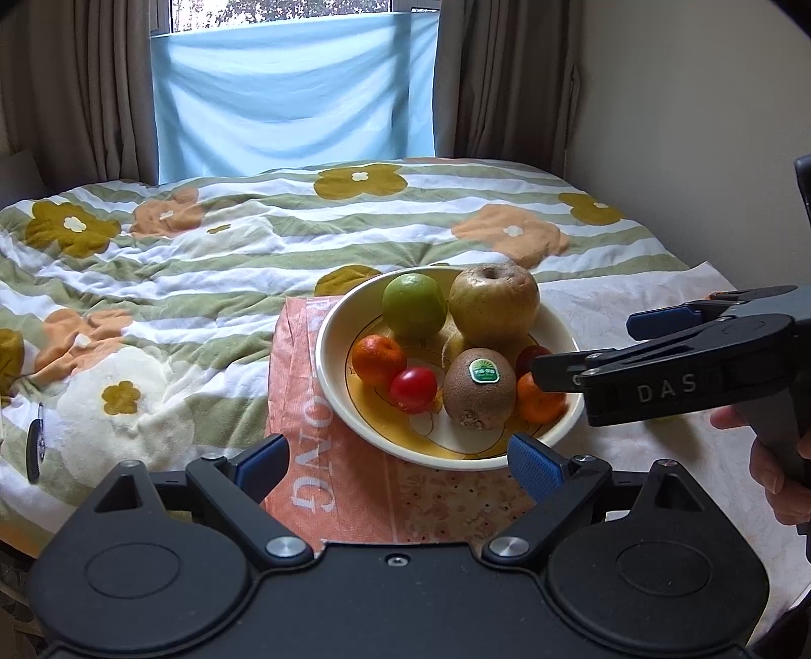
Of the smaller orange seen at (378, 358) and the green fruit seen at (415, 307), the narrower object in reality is the smaller orange.
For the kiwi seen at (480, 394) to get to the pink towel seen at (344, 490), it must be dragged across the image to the left.
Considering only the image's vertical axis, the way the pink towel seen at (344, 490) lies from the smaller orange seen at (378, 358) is down.
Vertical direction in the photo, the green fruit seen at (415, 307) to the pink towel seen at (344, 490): down.
